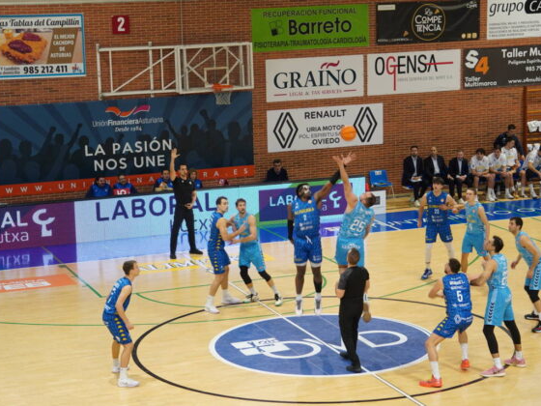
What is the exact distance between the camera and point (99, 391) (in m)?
13.1

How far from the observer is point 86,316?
16.8 m

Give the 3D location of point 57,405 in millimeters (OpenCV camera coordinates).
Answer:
(-2911, 2766, 12556)

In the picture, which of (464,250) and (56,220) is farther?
(56,220)

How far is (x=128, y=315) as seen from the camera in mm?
16694

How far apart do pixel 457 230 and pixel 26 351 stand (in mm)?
12210

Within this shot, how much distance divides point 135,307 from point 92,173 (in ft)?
28.0

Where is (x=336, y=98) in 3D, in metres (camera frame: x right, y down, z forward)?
(1.95, -3.09, 27.00)

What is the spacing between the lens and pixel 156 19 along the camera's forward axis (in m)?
24.9

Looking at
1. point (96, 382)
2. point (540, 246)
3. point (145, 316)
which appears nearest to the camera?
point (96, 382)

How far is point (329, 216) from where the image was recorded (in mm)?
25175

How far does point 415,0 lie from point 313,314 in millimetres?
14167

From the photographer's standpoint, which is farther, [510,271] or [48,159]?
[48,159]

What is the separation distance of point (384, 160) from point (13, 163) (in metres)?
10.9

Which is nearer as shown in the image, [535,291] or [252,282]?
[535,291]

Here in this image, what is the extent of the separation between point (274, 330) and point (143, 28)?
1213cm

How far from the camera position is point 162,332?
1570 cm

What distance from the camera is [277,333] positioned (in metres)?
15.3

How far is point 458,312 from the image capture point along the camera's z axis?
1285 cm

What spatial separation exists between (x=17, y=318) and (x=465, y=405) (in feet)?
28.0

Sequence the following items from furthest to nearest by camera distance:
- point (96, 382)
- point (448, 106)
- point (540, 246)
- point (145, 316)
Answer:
point (448, 106)
point (540, 246)
point (145, 316)
point (96, 382)

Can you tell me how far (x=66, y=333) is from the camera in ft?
51.9

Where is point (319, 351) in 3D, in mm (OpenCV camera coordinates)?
(764, 2322, 14353)
